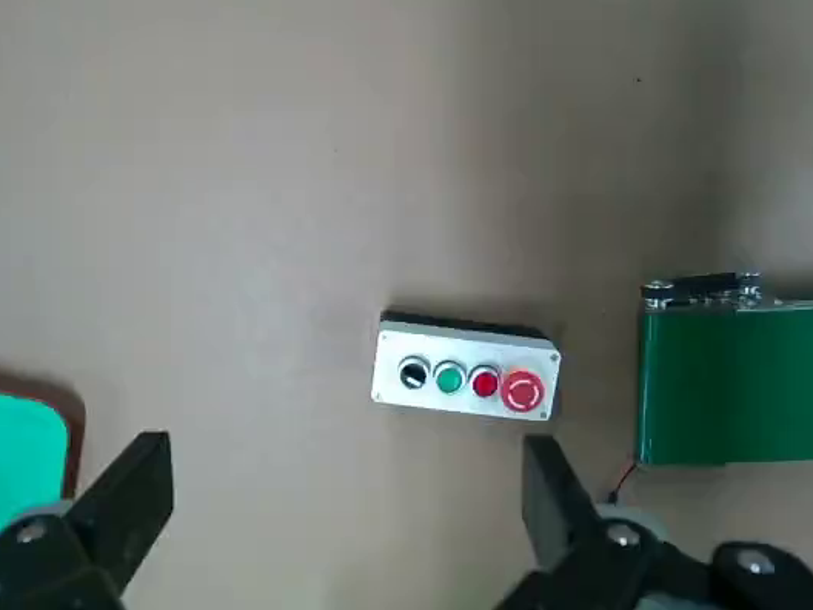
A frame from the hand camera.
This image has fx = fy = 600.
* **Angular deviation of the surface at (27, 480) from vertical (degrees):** 88°
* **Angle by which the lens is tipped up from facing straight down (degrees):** 15°
